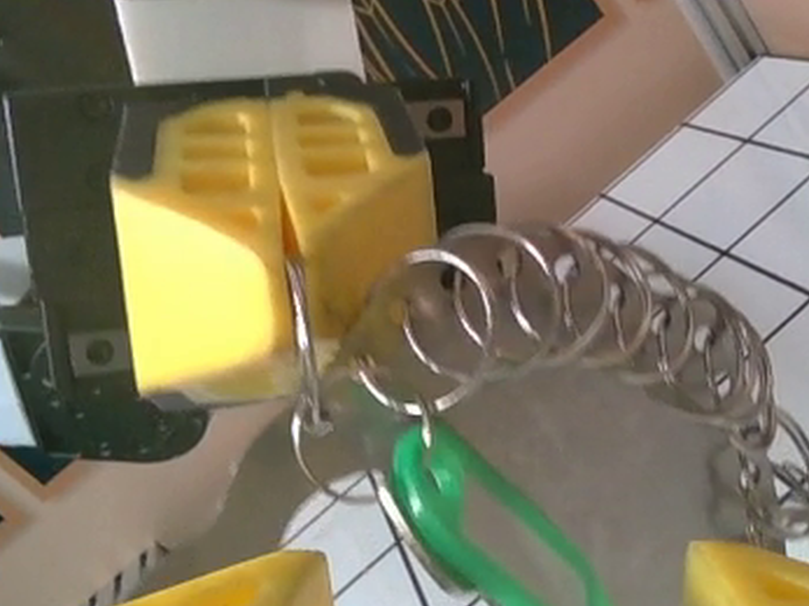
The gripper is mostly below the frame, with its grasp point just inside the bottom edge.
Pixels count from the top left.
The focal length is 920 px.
Is the green tag at x=465, y=511 within 5 centimetres of the gripper's line of approach? Yes or no?
Answer:
Yes.
The green tag at x=465, y=511: still ahead of the fingertips after they advance 6.1 centimetres in the direction they face? Yes or no?
Answer:
No.
